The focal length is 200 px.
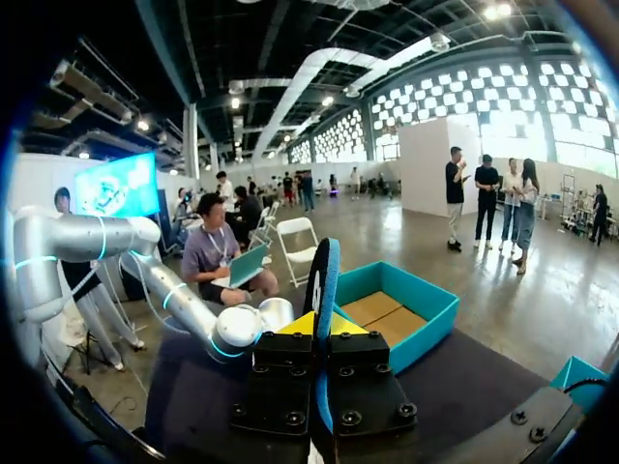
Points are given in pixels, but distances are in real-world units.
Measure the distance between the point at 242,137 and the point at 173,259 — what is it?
17.119 feet

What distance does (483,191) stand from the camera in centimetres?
257.2

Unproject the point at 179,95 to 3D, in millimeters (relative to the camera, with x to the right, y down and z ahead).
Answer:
(-4057, -4030, 3590)

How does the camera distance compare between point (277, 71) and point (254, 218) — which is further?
point (277, 71)

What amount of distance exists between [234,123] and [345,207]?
5152mm

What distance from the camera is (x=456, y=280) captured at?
207.9 centimetres

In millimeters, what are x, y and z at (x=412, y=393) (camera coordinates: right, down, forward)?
(214, 374, 345)

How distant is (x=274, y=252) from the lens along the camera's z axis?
3623mm

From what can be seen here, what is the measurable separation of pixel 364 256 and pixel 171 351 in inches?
112.37

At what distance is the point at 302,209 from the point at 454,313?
6.413 metres

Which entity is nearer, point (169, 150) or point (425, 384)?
point (425, 384)

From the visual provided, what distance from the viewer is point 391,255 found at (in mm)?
3022

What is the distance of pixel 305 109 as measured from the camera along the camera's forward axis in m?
6.717

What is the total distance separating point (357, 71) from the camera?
15.588 ft

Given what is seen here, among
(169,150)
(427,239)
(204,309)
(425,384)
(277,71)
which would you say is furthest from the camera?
(169,150)

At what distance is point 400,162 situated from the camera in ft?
18.971

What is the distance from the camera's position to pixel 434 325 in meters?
0.423

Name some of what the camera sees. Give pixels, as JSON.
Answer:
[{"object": "insole", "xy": [321, 280]}, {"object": "shoebox", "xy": [425, 320]}]
